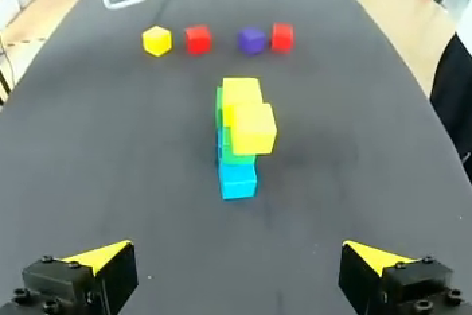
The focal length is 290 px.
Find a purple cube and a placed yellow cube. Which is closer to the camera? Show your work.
Purple cube: at (253, 38), depth ≈ 39.1 cm
Placed yellow cube: at (237, 89), depth ≈ 23.4 cm
Depths: 23.4 < 39.1
Closer: placed yellow cube
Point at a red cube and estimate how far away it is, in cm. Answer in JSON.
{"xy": [199, 38], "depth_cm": 38.7}
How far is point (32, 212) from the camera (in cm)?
23.0
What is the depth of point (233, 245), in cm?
24.0
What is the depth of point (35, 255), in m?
0.20
